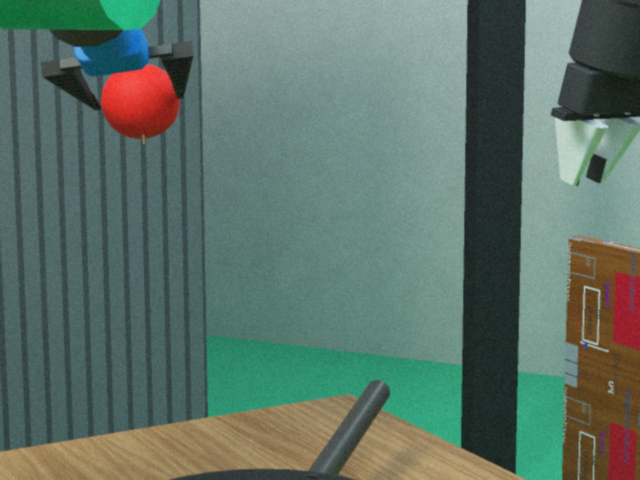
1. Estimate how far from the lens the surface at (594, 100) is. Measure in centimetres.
Roughly 91.7 cm.
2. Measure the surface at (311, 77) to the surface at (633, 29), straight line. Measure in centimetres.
Roughly 321.8 cm.
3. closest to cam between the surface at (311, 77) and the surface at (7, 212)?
The surface at (7, 212).
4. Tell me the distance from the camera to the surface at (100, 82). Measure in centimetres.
Roughly 218.6 cm.
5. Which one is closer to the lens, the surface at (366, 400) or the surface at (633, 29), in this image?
The surface at (633, 29).
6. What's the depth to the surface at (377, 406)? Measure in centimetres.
Roughly 118.3 cm.
